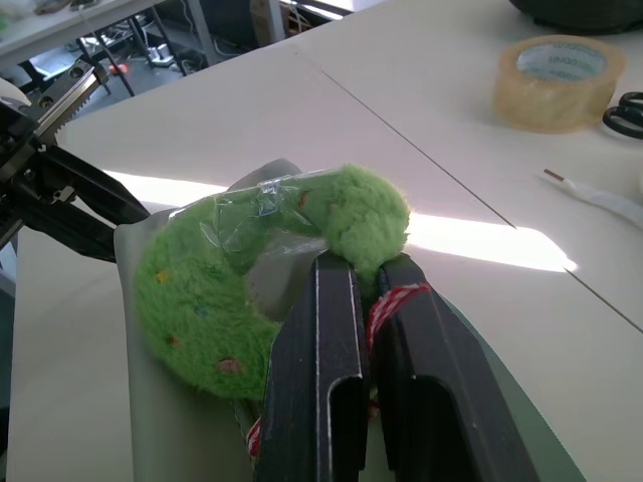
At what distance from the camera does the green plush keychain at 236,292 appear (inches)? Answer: 4.1 inches.
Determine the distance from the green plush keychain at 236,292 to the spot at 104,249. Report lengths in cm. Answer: 9.4 centimeters.
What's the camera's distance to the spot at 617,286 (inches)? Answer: 9.8 inches.
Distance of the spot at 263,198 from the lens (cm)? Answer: 10.6 centimeters.
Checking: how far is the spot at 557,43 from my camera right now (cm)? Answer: 36.6 centimeters.
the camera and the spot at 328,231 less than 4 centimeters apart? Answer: Nope.
